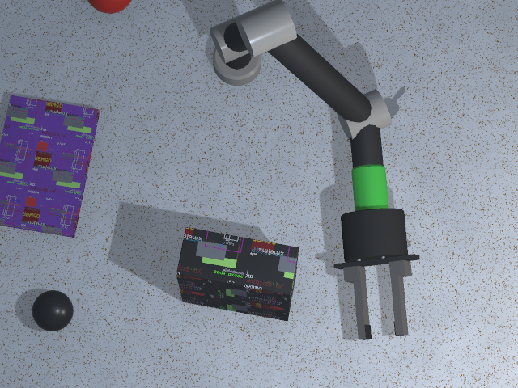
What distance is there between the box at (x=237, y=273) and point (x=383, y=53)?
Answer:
The distance is about 0.46 m.
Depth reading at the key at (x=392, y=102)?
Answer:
Maybe 2.46 m.
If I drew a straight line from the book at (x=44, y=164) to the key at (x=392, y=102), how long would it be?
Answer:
Around 0.50 m, point to point.
